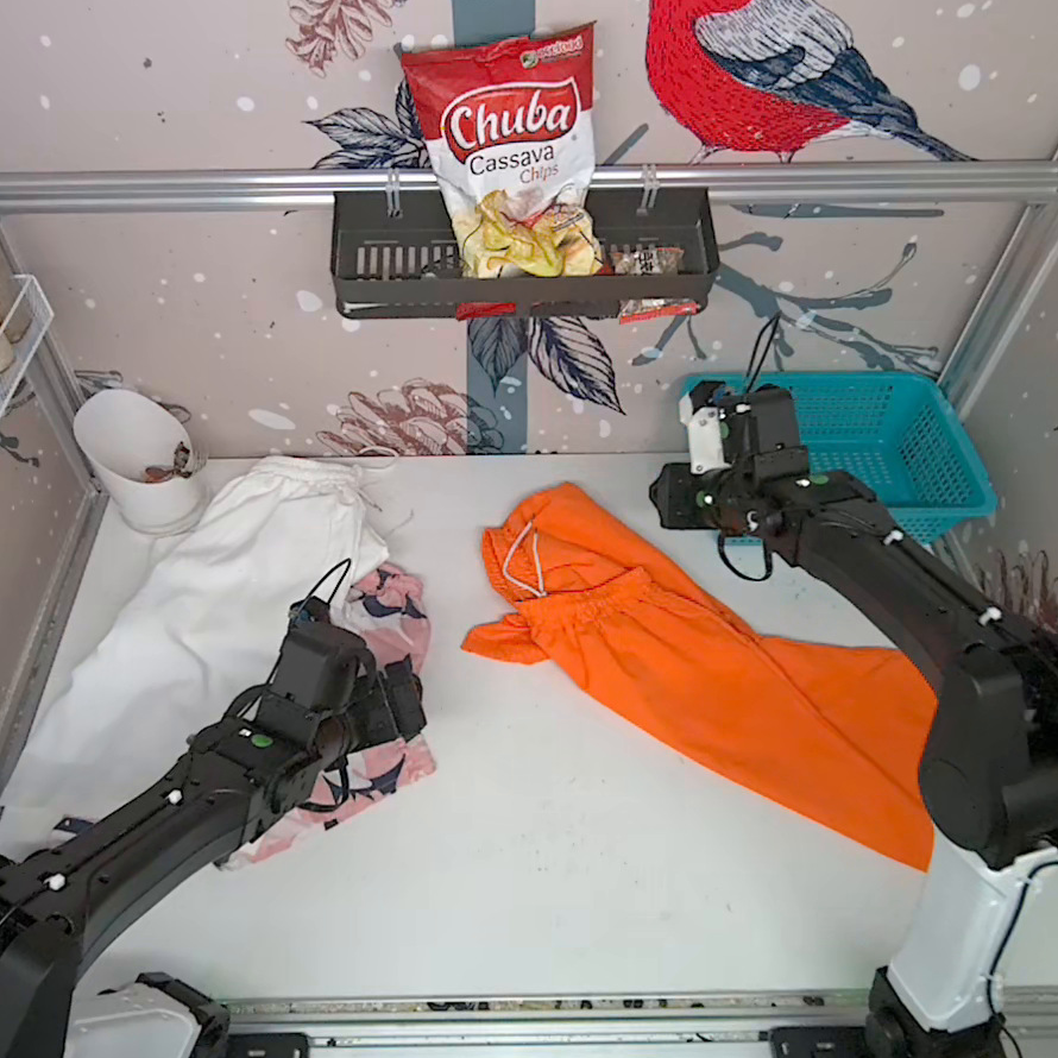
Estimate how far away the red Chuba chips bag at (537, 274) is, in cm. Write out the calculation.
True size ≈ 14.6 cm
Edges: (468, 276), (606, 271)
Size in pixels = √((606 − 468)² + (276 − 271)²) = 138 px
Focal length ≈ 860 px
Distance = focal length × true size / size in pixels = 860 × 14.6 / 138 = 91.0 cm
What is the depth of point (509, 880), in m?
0.863
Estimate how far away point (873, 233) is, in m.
1.047
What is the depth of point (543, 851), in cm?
88.6
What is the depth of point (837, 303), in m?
1.126
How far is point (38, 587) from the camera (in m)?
1.160
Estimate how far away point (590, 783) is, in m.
0.934
